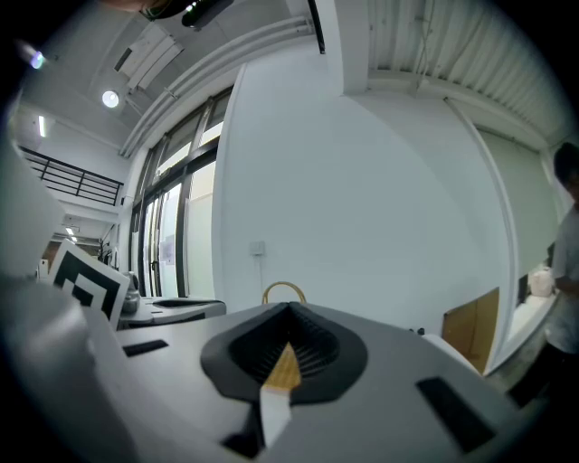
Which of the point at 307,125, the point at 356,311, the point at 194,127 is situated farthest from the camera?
the point at 194,127

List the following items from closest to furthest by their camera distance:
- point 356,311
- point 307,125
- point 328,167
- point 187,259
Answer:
1. point 356,311
2. point 328,167
3. point 307,125
4. point 187,259

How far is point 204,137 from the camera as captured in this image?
1.704 m

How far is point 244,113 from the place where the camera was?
1046 mm

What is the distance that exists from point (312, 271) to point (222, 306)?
1.954 ft

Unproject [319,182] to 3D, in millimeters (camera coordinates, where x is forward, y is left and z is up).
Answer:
(761, -165, 295)

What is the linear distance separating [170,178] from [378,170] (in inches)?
105.22

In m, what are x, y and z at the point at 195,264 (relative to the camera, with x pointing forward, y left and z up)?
(1.352, 1.094, -0.366)

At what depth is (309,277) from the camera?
703 millimetres

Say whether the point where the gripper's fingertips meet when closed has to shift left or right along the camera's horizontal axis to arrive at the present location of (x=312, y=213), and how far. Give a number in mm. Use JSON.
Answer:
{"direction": "right", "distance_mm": 124}

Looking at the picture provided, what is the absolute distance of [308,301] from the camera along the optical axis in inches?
26.94

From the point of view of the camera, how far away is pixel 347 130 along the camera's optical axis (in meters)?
0.759

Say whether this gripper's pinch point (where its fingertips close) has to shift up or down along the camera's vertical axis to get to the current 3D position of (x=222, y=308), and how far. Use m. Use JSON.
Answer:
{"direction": "down", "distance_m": 0.046}

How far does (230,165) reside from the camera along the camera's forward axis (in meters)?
0.967

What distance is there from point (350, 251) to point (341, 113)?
1.000 metres

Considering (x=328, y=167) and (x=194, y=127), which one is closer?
(x=328, y=167)

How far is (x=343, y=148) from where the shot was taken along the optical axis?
751 mm

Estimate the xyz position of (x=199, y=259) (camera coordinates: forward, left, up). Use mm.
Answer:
(1342, 1030, -297)

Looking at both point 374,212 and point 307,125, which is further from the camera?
point 307,125

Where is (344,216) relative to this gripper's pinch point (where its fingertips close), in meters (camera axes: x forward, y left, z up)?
(0.593, -0.289, 0.139)

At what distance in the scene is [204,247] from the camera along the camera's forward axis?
1.336 meters

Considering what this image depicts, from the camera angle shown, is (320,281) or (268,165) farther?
(268,165)

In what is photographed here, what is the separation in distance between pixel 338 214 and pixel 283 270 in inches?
17.05

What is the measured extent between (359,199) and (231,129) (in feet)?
4.210

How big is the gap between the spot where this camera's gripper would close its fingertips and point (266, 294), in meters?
0.362

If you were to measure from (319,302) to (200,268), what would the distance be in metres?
1.334

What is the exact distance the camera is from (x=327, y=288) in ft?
2.197
